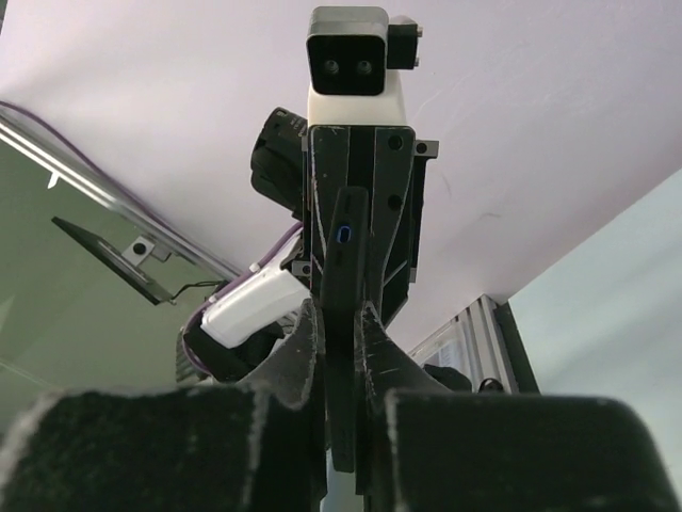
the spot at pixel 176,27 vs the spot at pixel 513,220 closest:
The spot at pixel 176,27.
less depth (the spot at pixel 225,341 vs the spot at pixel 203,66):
The spot at pixel 225,341.
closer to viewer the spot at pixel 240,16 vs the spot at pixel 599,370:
The spot at pixel 599,370.
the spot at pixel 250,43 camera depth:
610 mm.
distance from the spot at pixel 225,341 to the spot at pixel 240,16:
456 mm.
